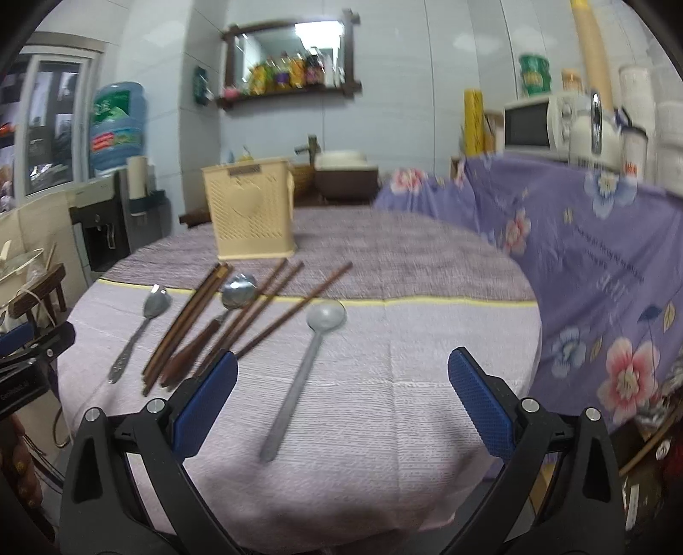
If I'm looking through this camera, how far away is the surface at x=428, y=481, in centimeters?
10.2
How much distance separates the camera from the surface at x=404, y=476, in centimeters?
10.7
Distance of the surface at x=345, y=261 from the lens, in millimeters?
389
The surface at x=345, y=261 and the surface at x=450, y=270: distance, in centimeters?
15.2
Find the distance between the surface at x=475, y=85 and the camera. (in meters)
1.070
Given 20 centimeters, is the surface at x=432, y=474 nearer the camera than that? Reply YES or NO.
YES
